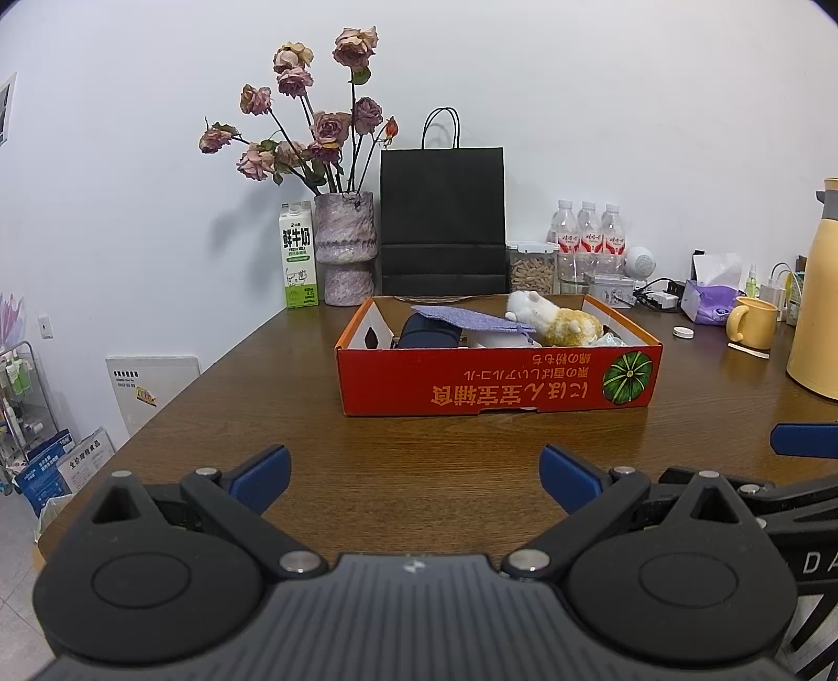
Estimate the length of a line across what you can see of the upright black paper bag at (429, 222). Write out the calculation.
True size ≈ 26.0 cm
Edge pixels: (376, 224), (505, 221)
Size in pixels = √((505 - 376)² + (224 - 221)²) = 129 px
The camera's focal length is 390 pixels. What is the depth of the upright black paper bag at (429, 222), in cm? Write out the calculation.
Distance from the camera = focal length × true size / size in pixels = 390 × 26.0 / 129 = 78.6 cm
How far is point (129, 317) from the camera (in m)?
0.976
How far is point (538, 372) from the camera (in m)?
0.354
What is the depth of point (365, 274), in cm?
81.8
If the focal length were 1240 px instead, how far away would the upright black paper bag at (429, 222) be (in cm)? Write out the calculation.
Distance from the camera = focal length × true size / size in pixels = 1240 × 26.0 / 129 = 249.9 cm
